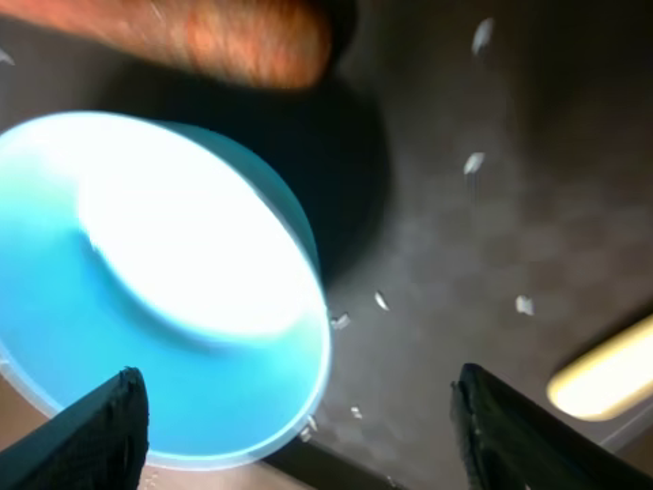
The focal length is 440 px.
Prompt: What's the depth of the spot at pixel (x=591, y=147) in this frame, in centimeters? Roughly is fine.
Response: Approximately 13 cm.

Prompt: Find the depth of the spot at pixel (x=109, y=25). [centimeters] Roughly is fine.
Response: Approximately 11 cm.

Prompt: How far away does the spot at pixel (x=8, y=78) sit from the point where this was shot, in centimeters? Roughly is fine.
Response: Approximately 15 cm.

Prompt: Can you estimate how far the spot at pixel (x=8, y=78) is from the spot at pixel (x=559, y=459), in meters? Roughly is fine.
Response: Approximately 0.19 m.

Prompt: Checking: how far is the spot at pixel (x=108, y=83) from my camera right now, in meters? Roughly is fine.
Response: Approximately 0.14 m.

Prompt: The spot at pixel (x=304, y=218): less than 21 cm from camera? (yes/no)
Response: Yes.

